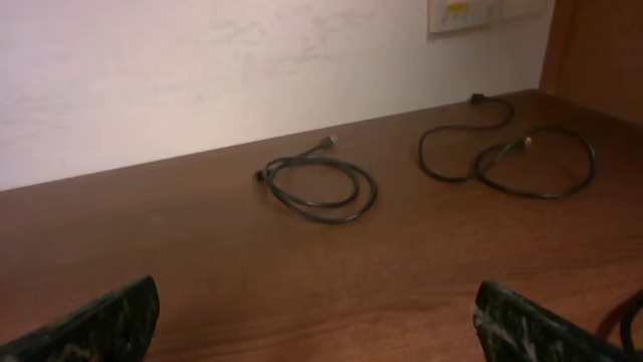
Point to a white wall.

[201, 69]

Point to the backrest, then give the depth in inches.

I can't tell, because I don't see any backrest.

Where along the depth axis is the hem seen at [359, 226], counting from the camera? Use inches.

I don't see the hem anywhere in the frame.

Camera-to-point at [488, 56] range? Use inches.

About 24.1 inches.

